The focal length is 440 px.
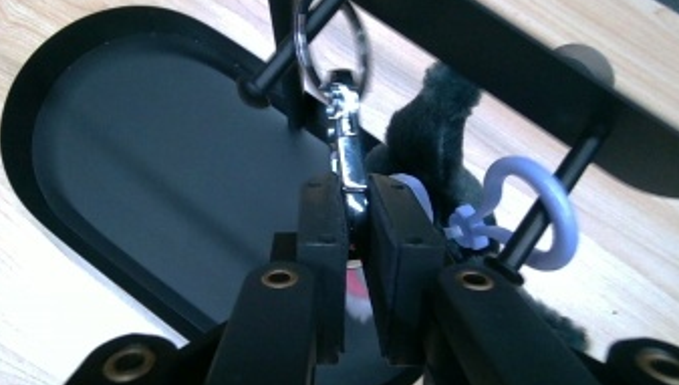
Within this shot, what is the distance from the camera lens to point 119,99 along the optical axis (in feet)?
0.919

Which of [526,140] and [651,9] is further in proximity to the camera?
[651,9]

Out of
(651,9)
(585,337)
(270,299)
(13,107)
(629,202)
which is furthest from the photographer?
(651,9)

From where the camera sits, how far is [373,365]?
0.261 m

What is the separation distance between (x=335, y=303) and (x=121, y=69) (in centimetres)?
27.1

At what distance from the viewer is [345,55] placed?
304 mm

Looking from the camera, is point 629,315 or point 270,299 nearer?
point 270,299

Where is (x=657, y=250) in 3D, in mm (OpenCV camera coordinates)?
(204, 38, 291)

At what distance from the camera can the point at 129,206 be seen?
0.881ft

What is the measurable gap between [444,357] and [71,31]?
0.288m

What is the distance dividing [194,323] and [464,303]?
22.7cm

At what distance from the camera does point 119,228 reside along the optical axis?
0.872 ft

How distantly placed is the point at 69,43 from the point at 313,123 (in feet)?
0.530

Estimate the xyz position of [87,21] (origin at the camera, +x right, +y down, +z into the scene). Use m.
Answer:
(-0.153, -0.104, 0.256)

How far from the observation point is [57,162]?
27.0 centimetres

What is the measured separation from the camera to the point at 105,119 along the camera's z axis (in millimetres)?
277

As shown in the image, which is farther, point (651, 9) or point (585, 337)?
point (651, 9)

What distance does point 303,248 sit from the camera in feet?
0.248

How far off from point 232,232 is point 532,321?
228 mm

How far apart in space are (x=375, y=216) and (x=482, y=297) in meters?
0.029

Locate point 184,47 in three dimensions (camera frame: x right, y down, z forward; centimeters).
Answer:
(-10.4, -9.8, 28.9)

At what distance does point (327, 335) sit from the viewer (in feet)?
0.258

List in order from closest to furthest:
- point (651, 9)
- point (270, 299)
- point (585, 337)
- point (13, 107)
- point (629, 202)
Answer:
point (270, 299) < point (13, 107) < point (585, 337) < point (629, 202) < point (651, 9)
